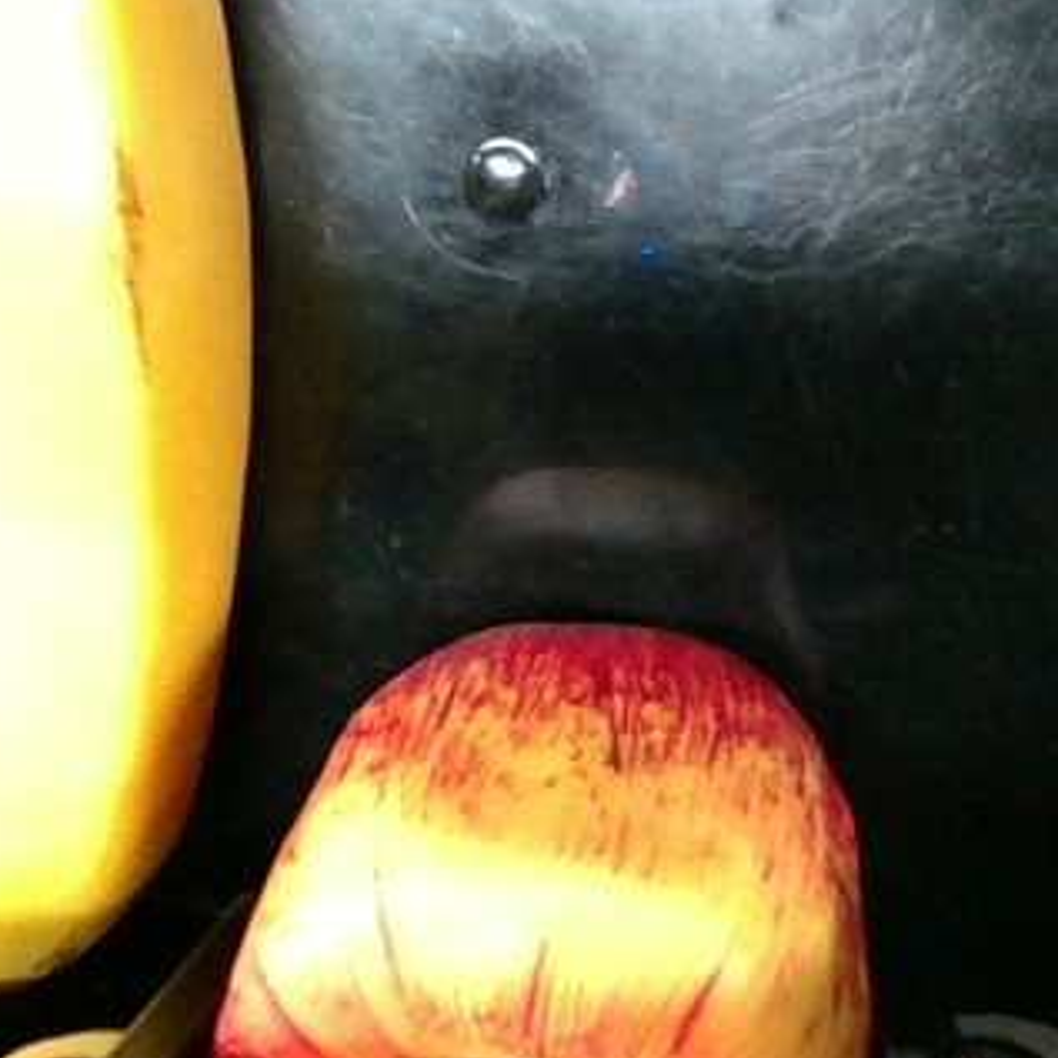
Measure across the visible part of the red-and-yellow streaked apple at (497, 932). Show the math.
Physical size ~ 5.7 cm
Endpoints: (245, 932), (866, 932)
Apparent size = 866 - 245 = 621 px
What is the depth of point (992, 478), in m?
0.163
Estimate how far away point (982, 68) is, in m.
0.150
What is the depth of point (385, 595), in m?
0.169
